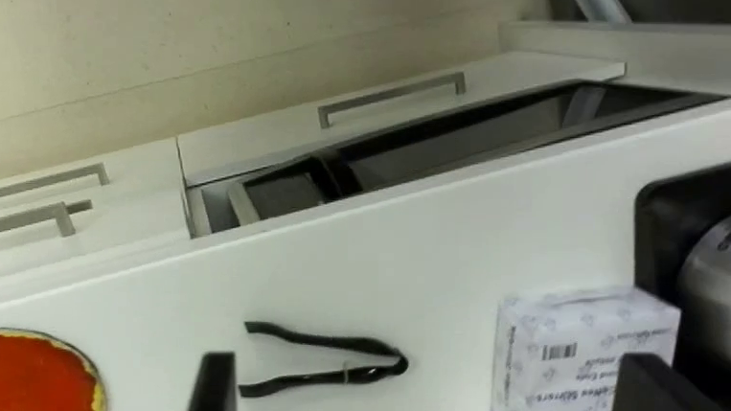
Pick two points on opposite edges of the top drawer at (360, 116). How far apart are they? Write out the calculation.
True size: about 73.4 cm
Endpoints: (181, 161), (590, 59)
Size in the image = sqrt((590 - 181)^2 + (161 - 59)^2) = 422 px
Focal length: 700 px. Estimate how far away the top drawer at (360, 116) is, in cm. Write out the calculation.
Depth = focal length * true size / size in the image = 700 * 73.4 / 422 = 121.8 cm
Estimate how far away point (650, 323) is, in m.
0.662
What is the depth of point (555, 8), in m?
1.510
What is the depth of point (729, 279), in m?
0.665
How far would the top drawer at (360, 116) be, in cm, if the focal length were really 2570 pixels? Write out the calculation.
Depth = focal length * true size / size in the image = 2570 * 73.4 / 422 = 447.0 cm
